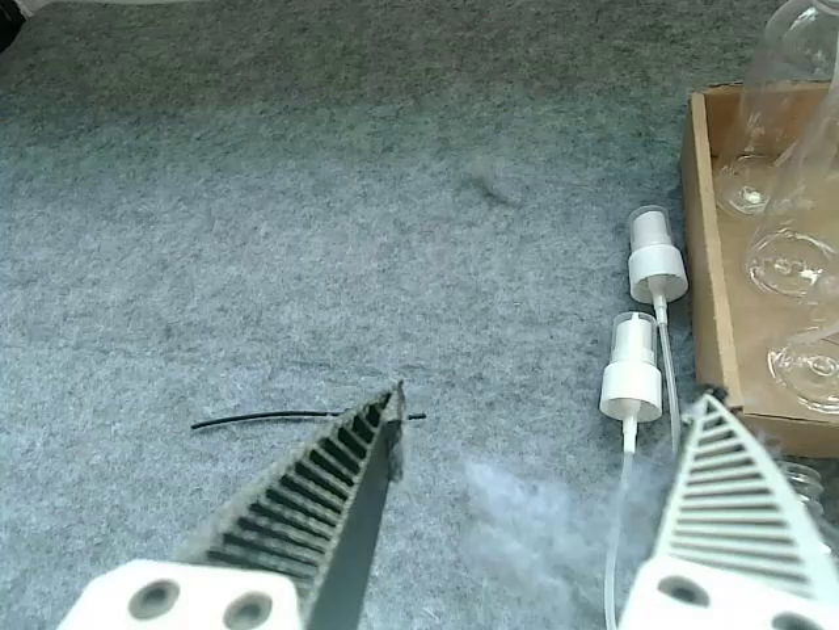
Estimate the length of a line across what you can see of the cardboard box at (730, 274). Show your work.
True size ~ 14.6 cm
Edges: (686, 124), (784, 451)
Apparent size = sqrt((784 - 686)**2 + (451 - 124)**2) = 341 px
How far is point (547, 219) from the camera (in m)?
0.296
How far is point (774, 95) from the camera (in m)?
0.260
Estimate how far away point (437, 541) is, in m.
0.232
